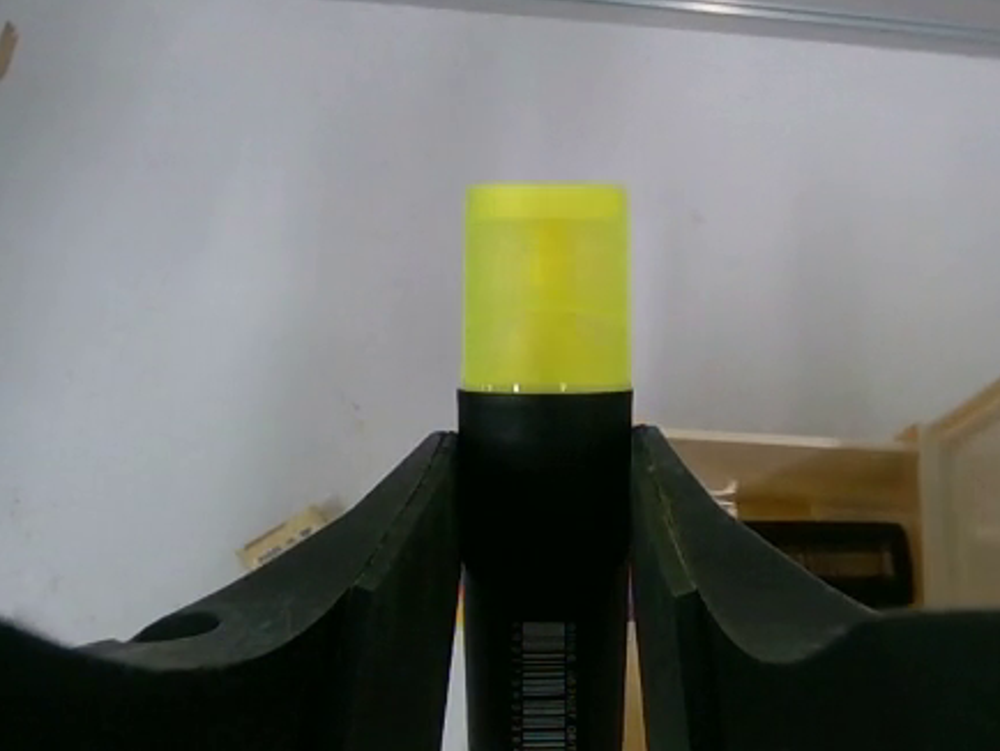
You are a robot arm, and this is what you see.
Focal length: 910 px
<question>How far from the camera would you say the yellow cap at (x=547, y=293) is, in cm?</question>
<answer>13.7</answer>
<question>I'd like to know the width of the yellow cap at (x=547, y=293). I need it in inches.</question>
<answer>1.0</answer>
